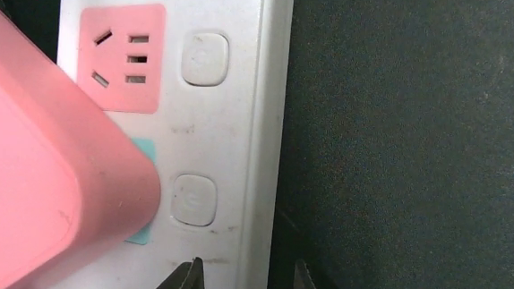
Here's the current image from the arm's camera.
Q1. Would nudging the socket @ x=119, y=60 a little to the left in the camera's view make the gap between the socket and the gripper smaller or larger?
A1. larger

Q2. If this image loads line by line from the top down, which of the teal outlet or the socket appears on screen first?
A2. the socket

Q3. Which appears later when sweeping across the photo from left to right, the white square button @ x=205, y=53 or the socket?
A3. the white square button

